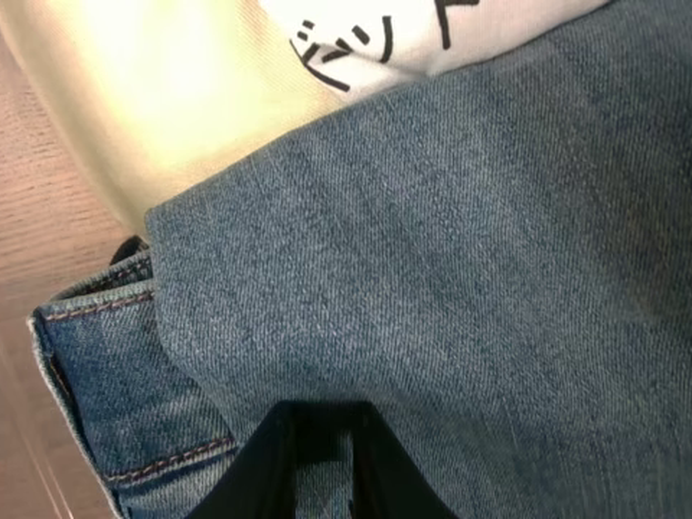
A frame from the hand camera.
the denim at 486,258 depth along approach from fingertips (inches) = 0.5
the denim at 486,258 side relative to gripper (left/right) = right
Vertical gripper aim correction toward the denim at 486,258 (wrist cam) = up
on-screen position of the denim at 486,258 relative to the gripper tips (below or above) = above
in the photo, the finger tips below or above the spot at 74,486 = above
